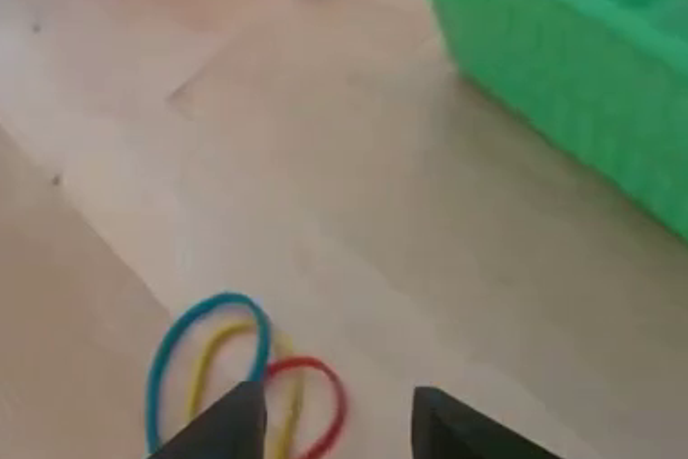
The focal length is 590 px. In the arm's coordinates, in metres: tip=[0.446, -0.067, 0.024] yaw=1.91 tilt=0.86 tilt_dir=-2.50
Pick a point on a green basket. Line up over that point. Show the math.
Green basket: pixel (685, 76)
Going straight down, the gripper lands at: (377, 439)
Error right in the image ≈ 0.063 m
Error up in the image ≈ 0.043 m
Image right, in the arm's axes = (cos(yaw), sin(yaw)) = (cos(1.91), sin(1.91)) = (-0.333, 0.943)
Image up, in the arm's axes = (-sin(yaw), cos(yaw)) = (-0.943, -0.333)
Move = error right * image right + error up * image up = 0.063 * (-0.333, 0.943) + 0.043 * (-0.943, -0.333) = (-0.062, 0.045) m
New position = tip + move = (0.446, -0.067) + (-0.062, 0.045) = (0.384, -0.022) m
Length of the move = sqrt((-0.062)^2 + 0.045^2) = 0.077 m
Already lined up (within 0.02 m)? 0.077 >= 0.02, so no
